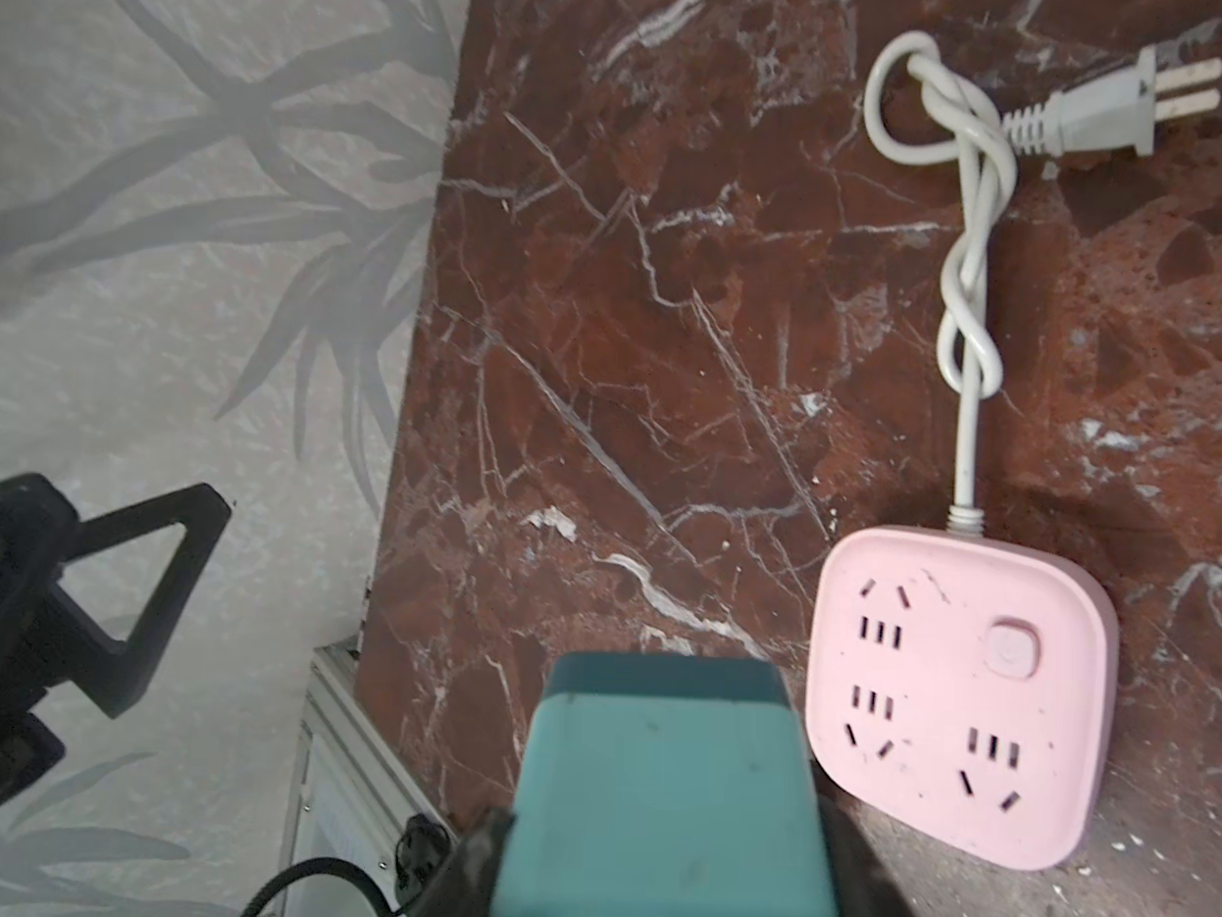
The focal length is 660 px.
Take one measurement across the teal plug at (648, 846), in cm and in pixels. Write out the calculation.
Physical size ≈ 3.9 cm
Edge pixels: (505, 846), (824, 846)
Apparent size = 824 - 505 = 319 px
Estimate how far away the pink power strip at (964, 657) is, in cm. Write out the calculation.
Physical size ≈ 9.9 cm
Edge pixels: (934, 835), (984, 540)
Apparent size = √((984 - 934)² + (835 - 540)²) = 299 px
Depth = focal length × physical size / apparent size = 660 × 9.9 / 299 = 21.9 cm
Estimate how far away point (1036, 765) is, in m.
0.213
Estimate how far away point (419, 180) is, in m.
0.602
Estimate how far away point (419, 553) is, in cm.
53.0
